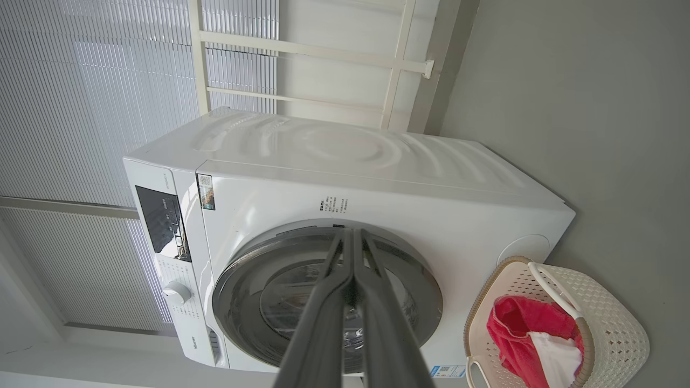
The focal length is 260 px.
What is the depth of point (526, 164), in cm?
62.9
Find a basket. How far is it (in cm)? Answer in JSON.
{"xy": [612, 332], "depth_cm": 32.2}
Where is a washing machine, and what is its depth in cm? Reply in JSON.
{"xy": [252, 182], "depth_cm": 43.5}
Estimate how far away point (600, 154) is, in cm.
45.0
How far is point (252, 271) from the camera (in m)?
0.48
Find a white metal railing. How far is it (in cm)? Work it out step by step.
Pixel: (396, 63)
Edge pixels: (193, 64), (433, 64)
Size in the image = 433 - 193 = 240 px
Real size: about 98.6 cm
Depth = focal length * real size / size in the image = 260 * 98.6 / 240 = 106.8 cm
